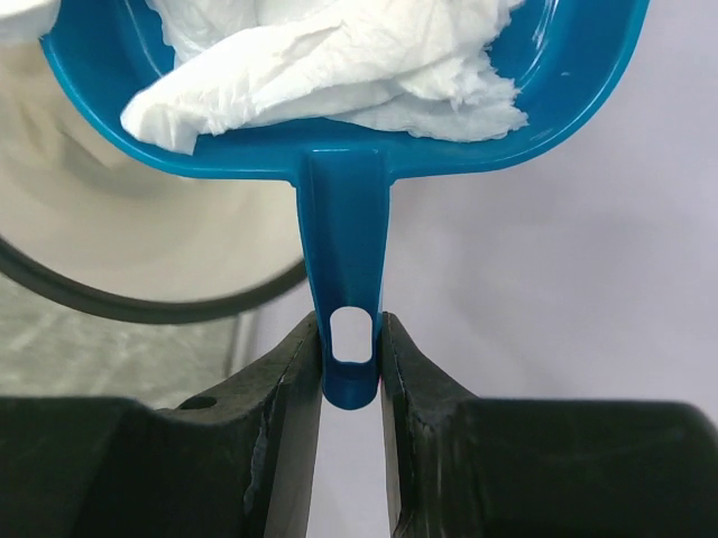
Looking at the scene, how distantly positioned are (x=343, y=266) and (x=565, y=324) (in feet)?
0.518

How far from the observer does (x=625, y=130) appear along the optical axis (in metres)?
0.207

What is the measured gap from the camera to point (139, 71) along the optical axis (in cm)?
10.3

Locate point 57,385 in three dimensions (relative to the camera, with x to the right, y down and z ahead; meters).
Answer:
(-0.290, 0.111, 0.409)

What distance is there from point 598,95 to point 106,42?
106 millimetres

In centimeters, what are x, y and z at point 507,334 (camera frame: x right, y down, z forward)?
(8.0, 3.9, 25.1)

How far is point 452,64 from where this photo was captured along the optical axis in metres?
0.101

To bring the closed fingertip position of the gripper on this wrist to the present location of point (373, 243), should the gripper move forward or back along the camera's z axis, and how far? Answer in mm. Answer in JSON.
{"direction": "back", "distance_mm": 41}

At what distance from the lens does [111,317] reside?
189mm

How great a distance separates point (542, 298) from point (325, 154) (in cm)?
17.7

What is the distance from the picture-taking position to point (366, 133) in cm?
10.6

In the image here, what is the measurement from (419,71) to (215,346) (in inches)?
17.38

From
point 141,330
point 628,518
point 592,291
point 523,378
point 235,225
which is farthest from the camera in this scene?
point 141,330

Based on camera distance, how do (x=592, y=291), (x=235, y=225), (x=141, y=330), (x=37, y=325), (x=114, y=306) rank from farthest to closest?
1. (x=141, y=330)
2. (x=37, y=325)
3. (x=235, y=225)
4. (x=592, y=291)
5. (x=114, y=306)

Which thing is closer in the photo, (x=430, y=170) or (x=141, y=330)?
(x=430, y=170)

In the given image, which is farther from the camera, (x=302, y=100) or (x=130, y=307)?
(x=130, y=307)

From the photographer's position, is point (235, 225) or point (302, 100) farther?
point (235, 225)

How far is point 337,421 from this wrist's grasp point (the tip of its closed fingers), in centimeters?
5.5

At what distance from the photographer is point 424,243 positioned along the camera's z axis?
314mm

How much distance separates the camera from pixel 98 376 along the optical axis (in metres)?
0.426

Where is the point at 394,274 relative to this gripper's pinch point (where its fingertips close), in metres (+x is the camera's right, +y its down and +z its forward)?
(0.026, -0.013, 0.188)

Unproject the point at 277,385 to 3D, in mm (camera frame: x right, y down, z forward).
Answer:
(-17, 22, 84)

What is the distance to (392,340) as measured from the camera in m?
0.110

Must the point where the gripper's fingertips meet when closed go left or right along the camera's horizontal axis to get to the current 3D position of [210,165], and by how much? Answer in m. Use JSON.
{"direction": "left", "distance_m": 0.028}

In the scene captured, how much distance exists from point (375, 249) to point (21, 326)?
1.348 ft

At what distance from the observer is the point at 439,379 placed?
8.8cm
